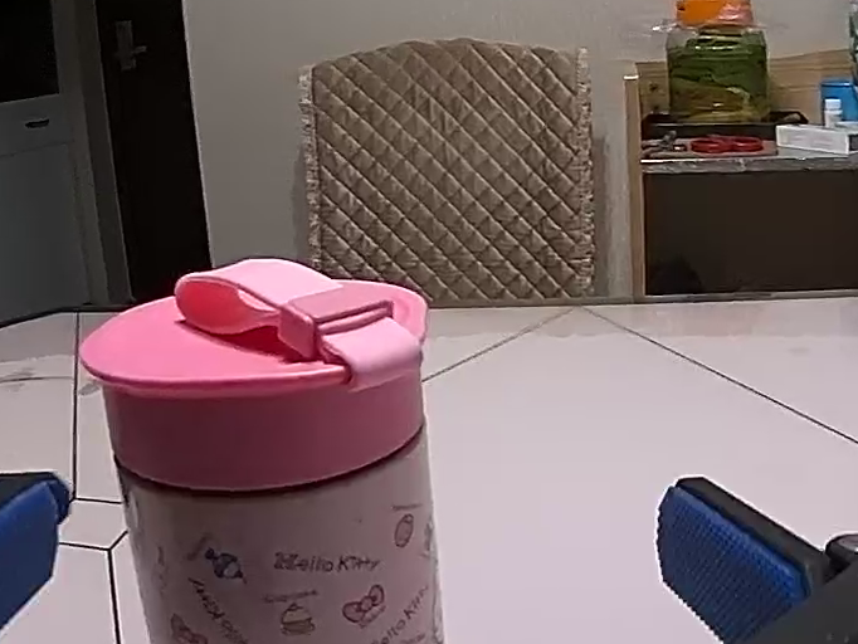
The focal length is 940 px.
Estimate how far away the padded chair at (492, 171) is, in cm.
134.1
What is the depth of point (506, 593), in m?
0.334
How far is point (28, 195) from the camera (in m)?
2.906
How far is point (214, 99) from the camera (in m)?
1.560
